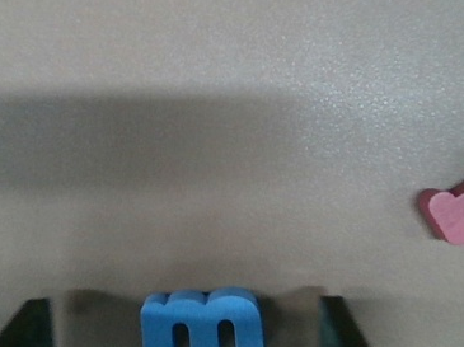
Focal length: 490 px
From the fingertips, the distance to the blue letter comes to 2 cm.
